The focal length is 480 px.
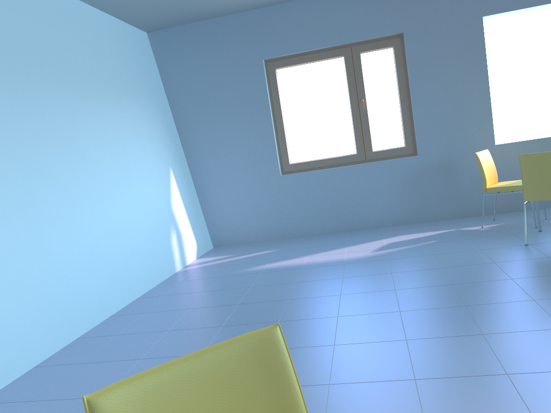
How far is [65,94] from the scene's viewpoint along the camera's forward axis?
11.4ft

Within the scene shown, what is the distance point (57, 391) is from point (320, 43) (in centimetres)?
403

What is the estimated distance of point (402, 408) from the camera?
176 centimetres

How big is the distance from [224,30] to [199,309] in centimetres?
319

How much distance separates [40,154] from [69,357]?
1.27m

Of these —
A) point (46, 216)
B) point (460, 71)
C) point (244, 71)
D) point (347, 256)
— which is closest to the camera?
point (46, 216)

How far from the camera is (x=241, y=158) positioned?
531 cm

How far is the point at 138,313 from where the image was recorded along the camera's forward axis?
11.3 feet

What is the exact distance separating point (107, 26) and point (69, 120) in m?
1.44

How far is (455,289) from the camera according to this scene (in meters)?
2.92

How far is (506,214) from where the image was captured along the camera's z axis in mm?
4833

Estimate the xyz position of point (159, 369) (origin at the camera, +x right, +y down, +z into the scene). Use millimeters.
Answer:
(-187, 262, 767)

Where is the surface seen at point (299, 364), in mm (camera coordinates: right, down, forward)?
(115, 743, 2246)

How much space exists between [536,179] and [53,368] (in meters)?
3.47

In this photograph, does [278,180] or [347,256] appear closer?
[347,256]

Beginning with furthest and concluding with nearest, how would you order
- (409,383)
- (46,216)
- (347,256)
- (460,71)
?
(460,71) → (347,256) → (46,216) → (409,383)

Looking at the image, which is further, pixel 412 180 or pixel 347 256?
pixel 412 180

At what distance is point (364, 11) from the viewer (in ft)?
16.0

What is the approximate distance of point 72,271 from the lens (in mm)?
3140

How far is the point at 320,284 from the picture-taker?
3449 millimetres

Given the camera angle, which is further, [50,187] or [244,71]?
[244,71]

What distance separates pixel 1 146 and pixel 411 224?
12.7 feet

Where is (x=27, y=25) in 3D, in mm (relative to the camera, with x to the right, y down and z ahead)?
(-1690, -1236, 3248)
